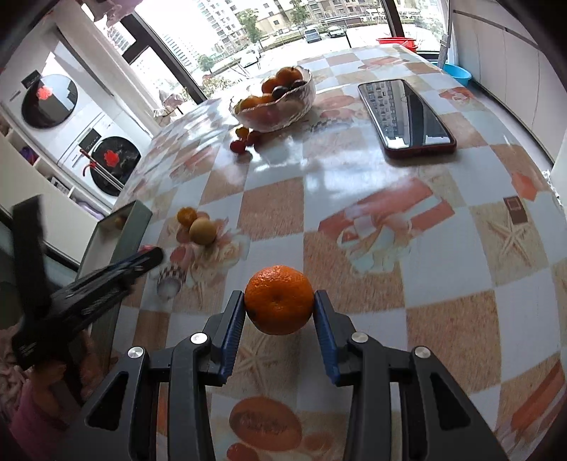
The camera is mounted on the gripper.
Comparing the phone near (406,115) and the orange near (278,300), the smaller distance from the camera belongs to the orange.
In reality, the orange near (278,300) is 4 cm wide.
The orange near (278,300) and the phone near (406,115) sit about 22 cm from each other.
